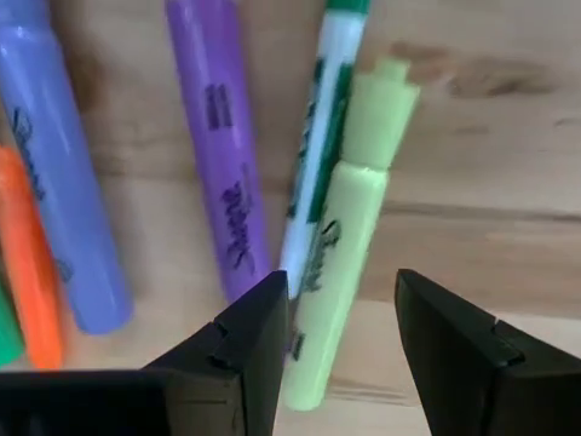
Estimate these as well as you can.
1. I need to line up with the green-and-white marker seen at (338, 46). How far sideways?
Left: 3 mm
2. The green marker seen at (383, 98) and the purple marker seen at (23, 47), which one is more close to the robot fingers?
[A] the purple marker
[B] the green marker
B
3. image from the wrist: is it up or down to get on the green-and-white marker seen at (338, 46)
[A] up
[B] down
A
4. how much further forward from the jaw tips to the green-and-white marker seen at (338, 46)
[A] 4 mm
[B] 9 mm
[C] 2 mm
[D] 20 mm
D
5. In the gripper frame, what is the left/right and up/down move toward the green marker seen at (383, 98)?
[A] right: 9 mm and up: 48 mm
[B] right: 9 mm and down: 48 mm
A
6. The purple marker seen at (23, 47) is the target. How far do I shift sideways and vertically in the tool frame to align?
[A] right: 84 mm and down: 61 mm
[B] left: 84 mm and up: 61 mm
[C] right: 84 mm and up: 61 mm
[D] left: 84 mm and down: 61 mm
B
